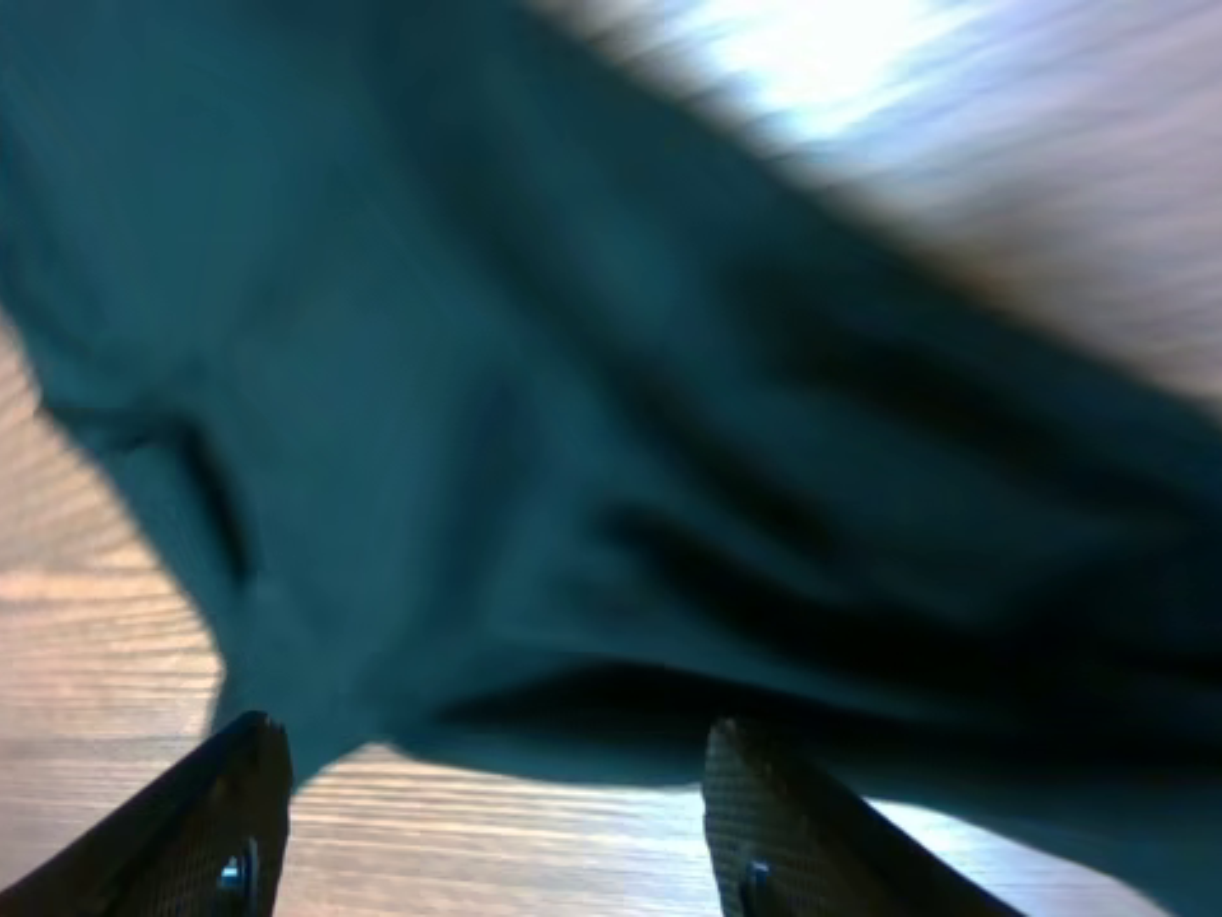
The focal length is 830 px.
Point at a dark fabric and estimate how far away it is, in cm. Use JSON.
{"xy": [594, 469], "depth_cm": 19.8}
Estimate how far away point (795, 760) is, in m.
0.078
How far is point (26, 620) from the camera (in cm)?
31.9
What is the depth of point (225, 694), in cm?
28.2
